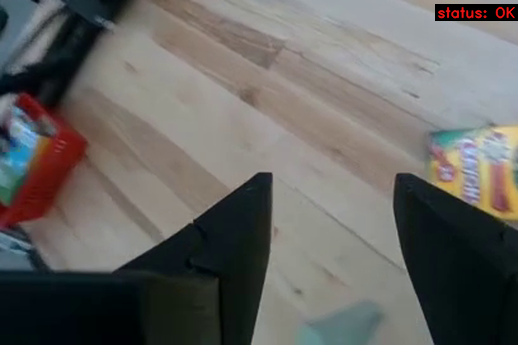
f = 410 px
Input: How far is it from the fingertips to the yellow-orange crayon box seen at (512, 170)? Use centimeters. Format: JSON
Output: {"estimate_cm": 25.9}
